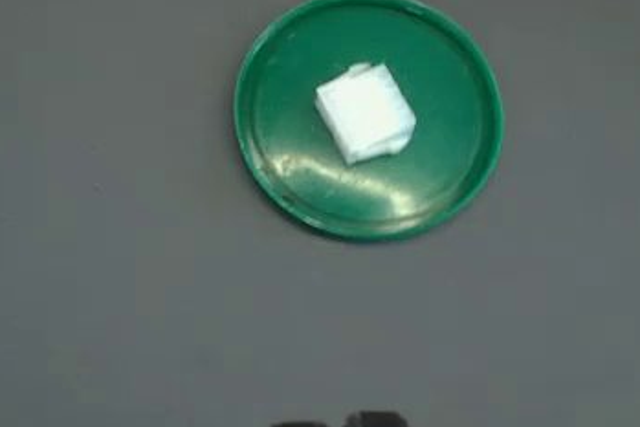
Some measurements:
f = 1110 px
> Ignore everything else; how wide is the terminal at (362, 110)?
roughly 2.7 cm
